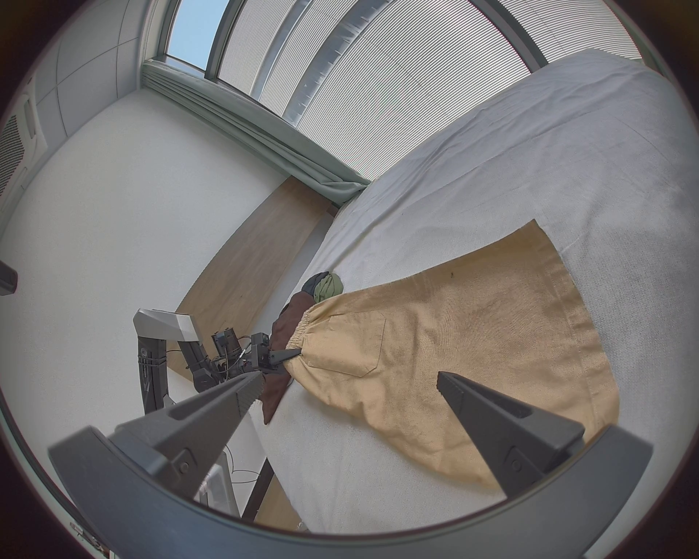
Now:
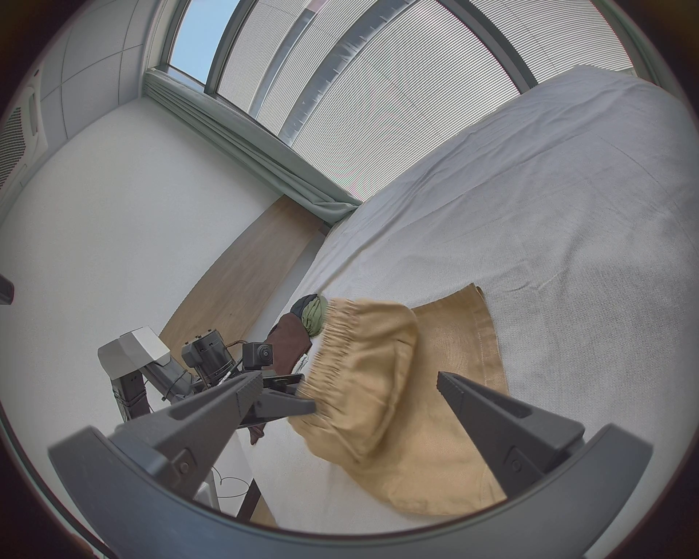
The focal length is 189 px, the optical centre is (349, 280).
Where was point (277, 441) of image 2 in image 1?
[292, 418]
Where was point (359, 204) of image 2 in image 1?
[368, 183]
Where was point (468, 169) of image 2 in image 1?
[482, 143]
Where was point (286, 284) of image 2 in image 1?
[295, 265]
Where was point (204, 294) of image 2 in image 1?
[214, 277]
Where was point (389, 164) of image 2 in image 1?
[397, 142]
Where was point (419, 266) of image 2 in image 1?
[436, 236]
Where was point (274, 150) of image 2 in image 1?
[279, 131]
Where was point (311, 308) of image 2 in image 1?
[323, 285]
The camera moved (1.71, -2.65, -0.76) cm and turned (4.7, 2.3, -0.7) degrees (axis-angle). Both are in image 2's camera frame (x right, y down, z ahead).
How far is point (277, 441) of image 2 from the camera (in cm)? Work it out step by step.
In image 1: (292, 418)
Lens distortion: too large to triangulate
Depth ~ 34.3 cm
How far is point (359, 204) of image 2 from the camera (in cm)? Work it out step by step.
In image 1: (368, 183)
Lens distortion: small
Without the rotation = (368, 183) rotated by (-4.7, -2.3, 0.7) degrees = (361, 202)
Shift in x = 361 - 359 = 2 px, too small to triangulate
Depth ~ 128.5 cm
